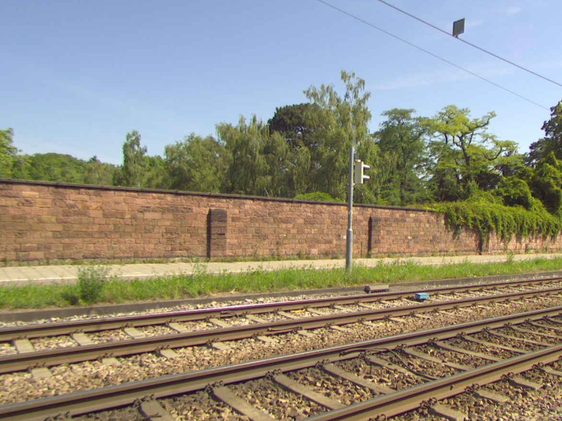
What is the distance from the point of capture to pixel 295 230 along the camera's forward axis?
17.0m

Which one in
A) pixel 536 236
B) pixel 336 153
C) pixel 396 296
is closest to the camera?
pixel 396 296

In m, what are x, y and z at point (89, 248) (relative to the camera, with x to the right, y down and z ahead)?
(-5.03, 0.99, 13.37)

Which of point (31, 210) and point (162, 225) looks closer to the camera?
point (31, 210)

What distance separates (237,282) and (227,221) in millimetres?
6153

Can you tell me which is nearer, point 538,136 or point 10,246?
point 10,246

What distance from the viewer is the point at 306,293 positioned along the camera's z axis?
9861 millimetres

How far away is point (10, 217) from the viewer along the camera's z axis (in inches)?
491

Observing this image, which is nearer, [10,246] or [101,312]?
[101,312]

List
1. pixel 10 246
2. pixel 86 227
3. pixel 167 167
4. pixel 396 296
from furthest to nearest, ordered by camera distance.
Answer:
pixel 167 167 → pixel 86 227 → pixel 10 246 → pixel 396 296

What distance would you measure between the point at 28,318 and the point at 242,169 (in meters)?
43.5

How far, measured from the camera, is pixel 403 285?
11483 millimetres

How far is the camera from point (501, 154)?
49.8 meters

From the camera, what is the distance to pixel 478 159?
161 feet

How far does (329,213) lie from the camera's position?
17.8 m

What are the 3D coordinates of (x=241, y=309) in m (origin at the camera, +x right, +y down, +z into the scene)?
(-0.65, 1.63, 8.18)

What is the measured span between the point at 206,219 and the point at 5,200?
5.09 meters

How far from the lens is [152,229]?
1425cm

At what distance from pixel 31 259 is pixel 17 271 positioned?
1.05 metres

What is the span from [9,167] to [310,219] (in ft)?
218

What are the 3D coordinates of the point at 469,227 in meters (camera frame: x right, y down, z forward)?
(9.31, 0.81, 22.59)

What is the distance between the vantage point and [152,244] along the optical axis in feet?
46.8

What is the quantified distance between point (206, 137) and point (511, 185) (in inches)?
1867
